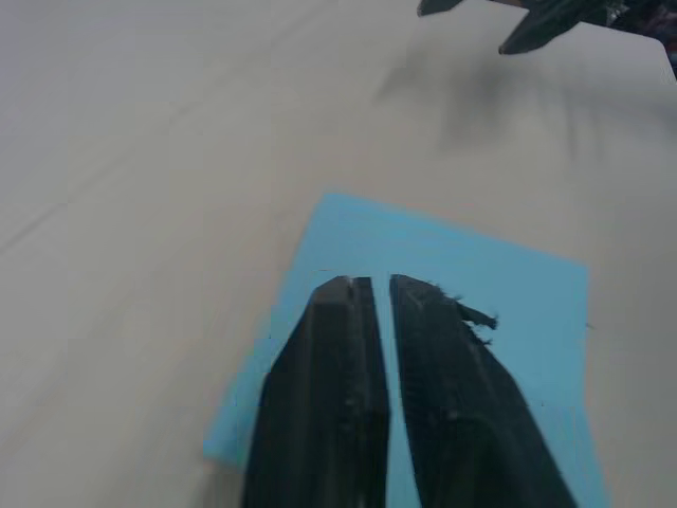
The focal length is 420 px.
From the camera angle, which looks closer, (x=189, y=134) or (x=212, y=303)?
(x=212, y=303)

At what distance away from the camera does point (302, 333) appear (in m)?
0.073

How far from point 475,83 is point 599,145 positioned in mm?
101

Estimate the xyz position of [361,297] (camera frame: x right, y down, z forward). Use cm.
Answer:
(0.4, 0.8, 7.9)

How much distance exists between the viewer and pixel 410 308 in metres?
0.075

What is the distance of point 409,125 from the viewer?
28.4cm

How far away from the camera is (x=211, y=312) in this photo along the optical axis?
0.595ft

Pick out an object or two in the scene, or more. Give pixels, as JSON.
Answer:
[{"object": "blue sheet", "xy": [509, 307]}]

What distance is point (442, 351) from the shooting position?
66 millimetres

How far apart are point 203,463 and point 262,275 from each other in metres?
0.081

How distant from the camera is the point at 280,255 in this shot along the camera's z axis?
0.201 metres

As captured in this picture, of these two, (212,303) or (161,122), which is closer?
(212,303)

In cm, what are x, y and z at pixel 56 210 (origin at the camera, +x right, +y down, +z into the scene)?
(-14.8, -2.3, 21.5)

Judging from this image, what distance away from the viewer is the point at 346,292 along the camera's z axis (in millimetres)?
81

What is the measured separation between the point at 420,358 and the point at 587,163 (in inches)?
10.72

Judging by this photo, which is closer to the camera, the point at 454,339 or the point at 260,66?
the point at 454,339

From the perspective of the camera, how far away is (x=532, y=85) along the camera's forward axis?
32.9cm

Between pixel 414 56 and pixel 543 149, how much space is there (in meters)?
0.133
